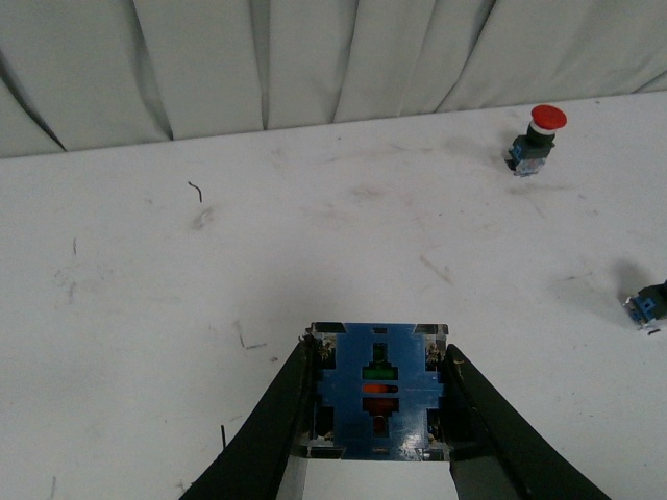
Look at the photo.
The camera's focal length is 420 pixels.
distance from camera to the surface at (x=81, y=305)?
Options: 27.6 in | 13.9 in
13.9 in
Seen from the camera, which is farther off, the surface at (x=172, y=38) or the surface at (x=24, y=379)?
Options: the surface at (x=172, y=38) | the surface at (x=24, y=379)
the surface at (x=172, y=38)
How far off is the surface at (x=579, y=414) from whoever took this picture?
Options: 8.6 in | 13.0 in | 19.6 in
13.0 in
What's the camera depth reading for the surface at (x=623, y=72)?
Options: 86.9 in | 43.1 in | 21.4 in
21.4 in
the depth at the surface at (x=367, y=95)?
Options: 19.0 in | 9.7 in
19.0 in
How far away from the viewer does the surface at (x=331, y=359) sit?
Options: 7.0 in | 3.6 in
3.6 in
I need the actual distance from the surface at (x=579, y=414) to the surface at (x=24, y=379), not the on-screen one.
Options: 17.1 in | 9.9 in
17.1 in
